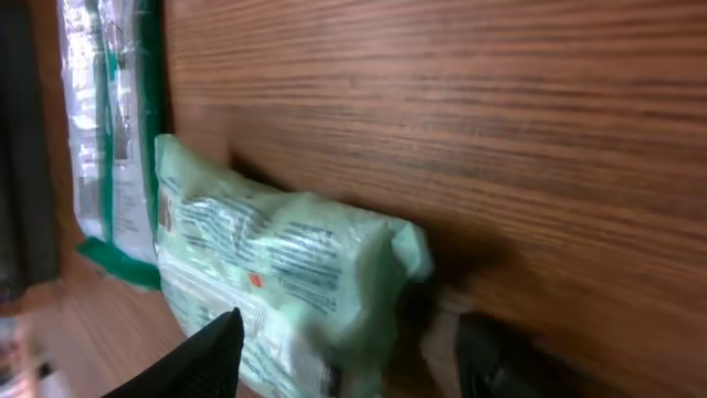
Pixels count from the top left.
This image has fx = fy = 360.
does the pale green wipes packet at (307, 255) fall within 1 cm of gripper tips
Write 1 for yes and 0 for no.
0
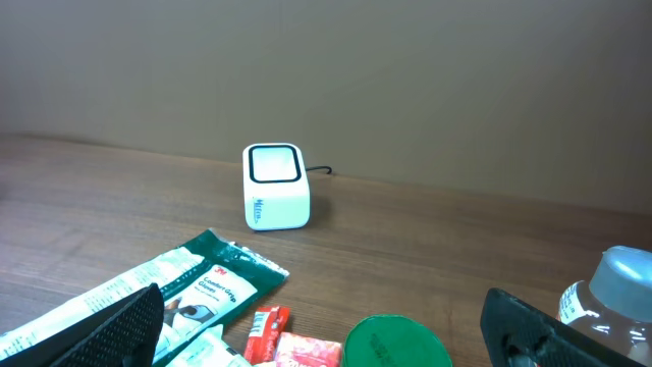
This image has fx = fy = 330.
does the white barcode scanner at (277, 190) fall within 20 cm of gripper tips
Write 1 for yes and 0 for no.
0
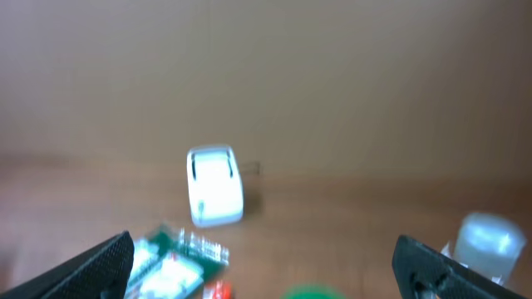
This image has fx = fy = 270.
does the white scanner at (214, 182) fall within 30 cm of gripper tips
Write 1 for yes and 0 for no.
0
